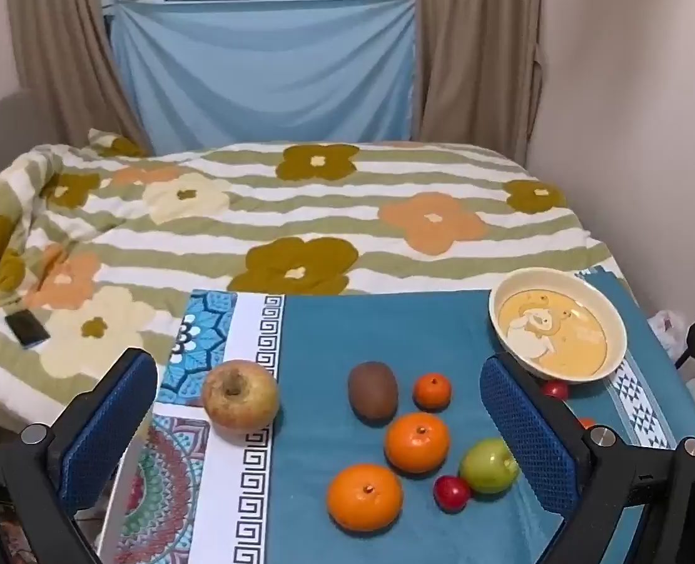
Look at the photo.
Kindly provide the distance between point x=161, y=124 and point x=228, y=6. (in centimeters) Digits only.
60.5
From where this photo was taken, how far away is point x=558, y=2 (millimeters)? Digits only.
1002
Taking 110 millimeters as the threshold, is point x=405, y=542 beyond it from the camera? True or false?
true
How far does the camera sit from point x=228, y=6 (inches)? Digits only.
47.1
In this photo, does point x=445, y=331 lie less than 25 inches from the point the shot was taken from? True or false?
true
